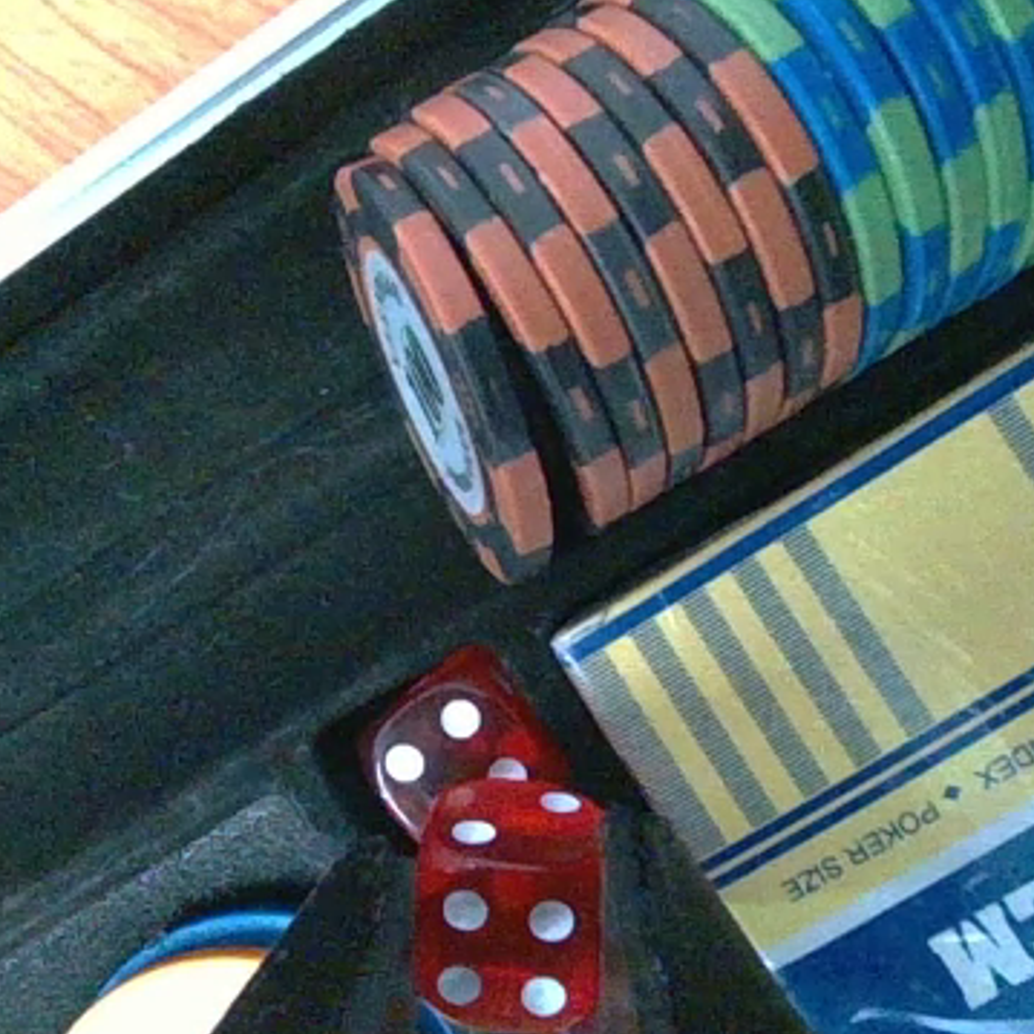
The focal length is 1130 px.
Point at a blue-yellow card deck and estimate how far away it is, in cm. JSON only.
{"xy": [1018, 727], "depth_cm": 9.5}
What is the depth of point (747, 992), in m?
0.07
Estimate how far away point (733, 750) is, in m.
0.10
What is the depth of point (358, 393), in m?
0.12
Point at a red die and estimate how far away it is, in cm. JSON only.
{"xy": [511, 851], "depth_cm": 9.1}
